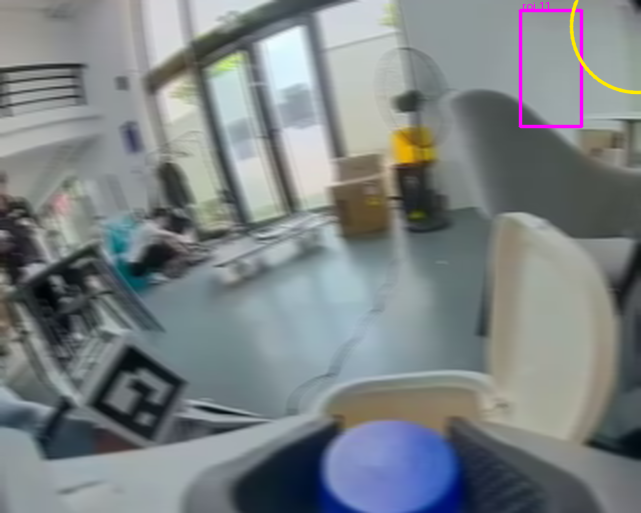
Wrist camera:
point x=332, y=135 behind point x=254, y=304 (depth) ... 1.34m
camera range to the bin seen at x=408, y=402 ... 0.32m
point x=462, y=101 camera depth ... 0.39m
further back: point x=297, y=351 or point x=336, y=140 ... point x=336, y=140
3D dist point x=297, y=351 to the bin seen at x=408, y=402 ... 0.88m
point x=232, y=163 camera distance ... 3.64m
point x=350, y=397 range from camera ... 0.35m
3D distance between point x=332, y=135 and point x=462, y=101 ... 2.94m
